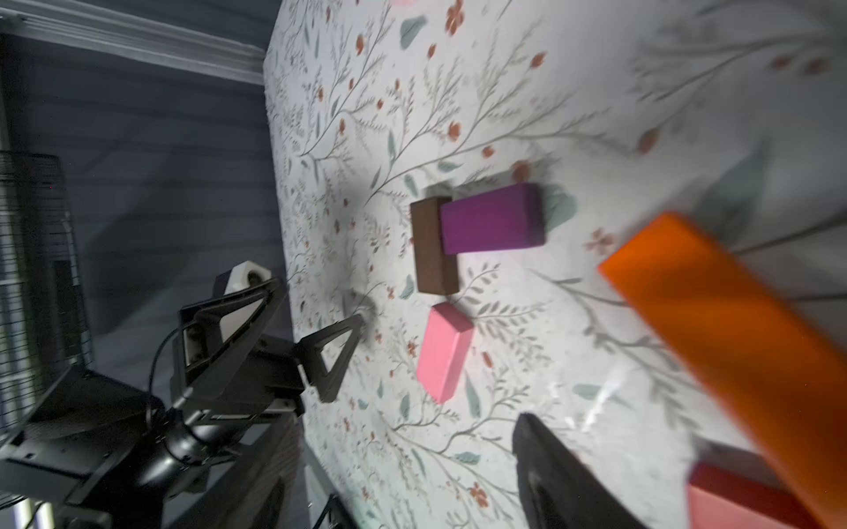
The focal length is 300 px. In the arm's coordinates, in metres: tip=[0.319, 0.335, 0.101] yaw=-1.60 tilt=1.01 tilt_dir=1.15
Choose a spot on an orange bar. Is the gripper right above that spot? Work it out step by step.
Orange bar: at (721, 329)
Where the gripper would land: (563, 357)
Gap right in the picture ≈ 0.054 m
Gap up in the picture ≈ 0.033 m
Picture right, in the arm's axes = (cos(yaw), sin(yaw)) = (cos(-1.60), sin(-1.60)) = (-0.029, -1.000)
Picture up, in the arm's axes = (-sin(yaw), cos(yaw)) = (1.000, -0.029)
Move = gap right × picture right + gap up × picture up = 0.054 × (-0.029, -1.000) + 0.033 × (1.000, -0.029) = (0.031, -0.055) m
Goal = tip + move = (0.319, 0.335) + (0.031, -0.055) = (0.350, 0.280) m
Distance to move = √(0.031² + (-0.055)²) = 0.063 m
Lined up (within 0.02 m)? 0.063 ≥ 0.02, so no
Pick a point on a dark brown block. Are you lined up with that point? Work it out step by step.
Dark brown block: at (436, 267)
Where the gripper would land: (563, 357)
Gap right in the picture ≈ -0.078 m
Gap up in the picture ≈ 0.032 m
Picture right, in the arm's axes = (cos(yaw), sin(yaw)) = (cos(-1.60), sin(-1.60)) = (-0.029, -1.000)
Picture up, in the arm's axes = (-sin(yaw), cos(yaw)) = (1.000, -0.029)
Move = gap right × picture right + gap up × picture up = -0.078 × (-0.029, -1.000) + 0.032 × (1.000, -0.029) = (0.034, 0.077) m
Goal = tip + move = (0.319, 0.335) + (0.034, 0.077) = (0.353, 0.412) m
Distance to move = √(0.034² + 0.077²) = 0.084 m
Lined up (within 0.02 m)? 0.084 ≥ 0.02, so no
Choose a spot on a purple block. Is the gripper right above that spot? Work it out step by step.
Purple block: at (489, 221)
Where the gripper would land: (563, 357)
Gap right in the picture ≈ -0.035 m
Gap up in the picture ≈ 0.061 m
Picture right, in the arm's axes = (cos(yaw), sin(yaw)) = (cos(-1.60), sin(-1.60)) = (-0.029, -1.000)
Picture up, in the arm's axes = (-sin(yaw), cos(yaw)) = (1.000, -0.029)
Move = gap right × picture right + gap up × picture up = -0.035 × (-0.029, -1.000) + 0.061 × (1.000, -0.029) = (0.062, 0.033) m
Goal = tip + move = (0.319, 0.335) + (0.062, 0.033) = (0.381, 0.368) m
Distance to move = √(0.062² + 0.033²) = 0.070 m
Lined up (within 0.02 m)? 0.070 ≥ 0.02, so no
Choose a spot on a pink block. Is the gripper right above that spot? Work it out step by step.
Pink block: at (448, 337)
Where the gripper would land: (563, 357)
Gap right in the picture ≈ -0.066 m
Gap up in the picture ≈ -0.009 m (measured in the arm's xy plane; from this camera angle, the point appears above the landing spot)
Picture right, in the arm's axes = (cos(yaw), sin(yaw)) = (cos(-1.60), sin(-1.60)) = (-0.029, -1.000)
Picture up, in the arm's axes = (-sin(yaw), cos(yaw)) = (1.000, -0.029)
Move = gap right × picture right + gap up × picture up = -0.066 × (-0.029, -1.000) + (-0.009) × (1.000, -0.029) = (-0.007, 0.066) m
Goal = tip + move = (0.319, 0.335) + (-0.007, 0.066) = (0.312, 0.401) m
Distance to move = √((-0.007)² + 0.066²) = 0.066 m
Lined up (within 0.02 m)? 0.066 ≥ 0.02, so no
